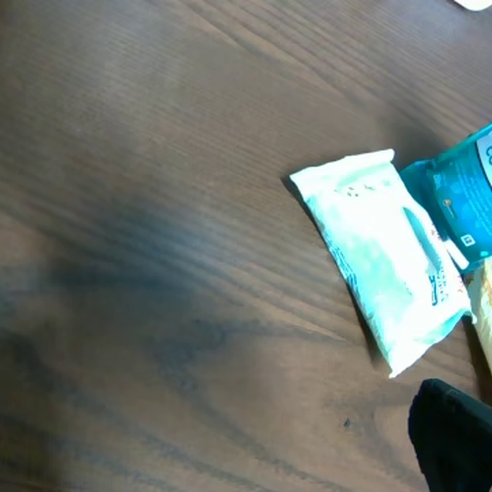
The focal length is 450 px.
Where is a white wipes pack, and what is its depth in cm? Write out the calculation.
Pixel: (381, 239)
Edges: (341, 159), (434, 342)
Apparent size = √((434 − 341)² + (342 − 159)²) = 205 px
True size ≈ 11.5 cm
Depth = focal length × true size ÷ apparent size = 450 × 11.5 ÷ 205 = 25.2 cm
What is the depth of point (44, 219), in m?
0.204
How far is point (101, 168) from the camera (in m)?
0.224
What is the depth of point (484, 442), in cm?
7.3
